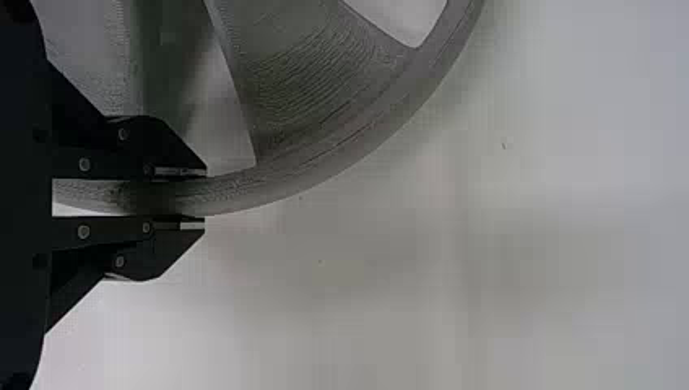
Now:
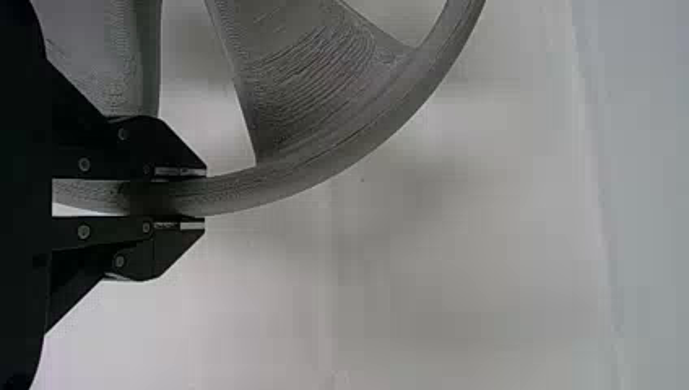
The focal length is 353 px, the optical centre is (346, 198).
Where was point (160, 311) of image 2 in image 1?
[192, 366]
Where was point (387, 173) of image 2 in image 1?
[543, 130]
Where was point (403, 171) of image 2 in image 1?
[571, 125]
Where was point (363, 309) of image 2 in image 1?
[507, 358]
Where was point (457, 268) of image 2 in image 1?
[666, 288]
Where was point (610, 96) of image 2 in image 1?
out of view
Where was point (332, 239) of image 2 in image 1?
[454, 247]
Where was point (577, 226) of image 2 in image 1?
out of view
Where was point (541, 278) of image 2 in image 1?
out of view
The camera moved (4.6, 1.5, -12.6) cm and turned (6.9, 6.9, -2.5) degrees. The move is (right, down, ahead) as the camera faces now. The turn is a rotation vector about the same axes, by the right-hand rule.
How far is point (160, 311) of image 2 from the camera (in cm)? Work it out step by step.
In image 1: (192, 366)
Lens distortion: small
Without the rotation = (192, 366) rotated by (-6.9, -6.9, 2.5) degrees = (115, 426)
Parallax in y = 426 - 311 = 115 px
Pixels from centre = 426 - 198 = 228 px
Depth = (focal length · move down - pixels from centre · move ahead) / parallax = (353 · 1.5 - 228 · (-12.6)) / 115 = (529.5 - (-2872.8)) / 115 = 3402.3 / 115 = 29.6 cm
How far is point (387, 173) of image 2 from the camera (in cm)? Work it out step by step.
In image 1: (543, 130)
Lens distortion: small
Without the rotation = (543, 130) rotated by (-6.9, -6.9, 2.5) degrees = (490, 183)
Parallax in x = 490 - 387 = 103 px
Pixels from centre = 490 - 346 = 144 px
Depth = (focal length · move right - pixels from centre · move ahead) / parallax = (353 · 4.6 - 144 · (-12.6)) / 103 = (1623.8 - (-1814.4)) / 103 = 3438.2 / 103 = 33.4 cm
